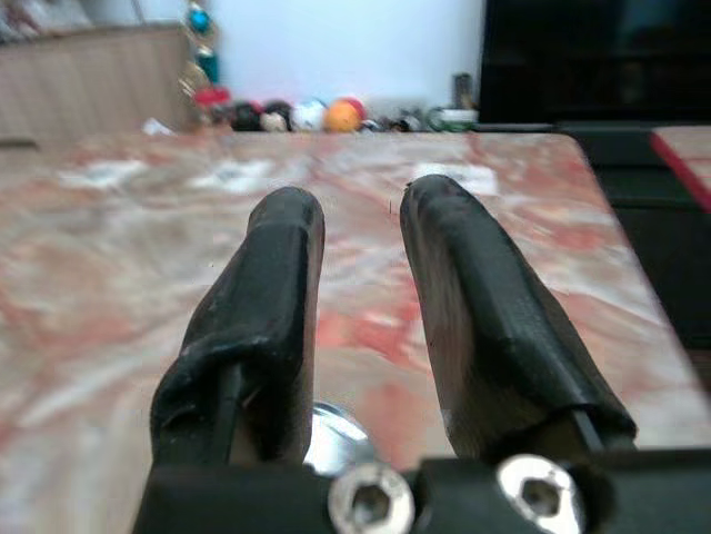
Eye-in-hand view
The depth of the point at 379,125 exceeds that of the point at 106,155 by 431mm.
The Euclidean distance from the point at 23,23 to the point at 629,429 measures 1483mm.
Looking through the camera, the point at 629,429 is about 65mm away.
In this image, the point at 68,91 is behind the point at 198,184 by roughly 361mm.
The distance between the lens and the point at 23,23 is 1111mm.
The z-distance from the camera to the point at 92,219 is 518mm.
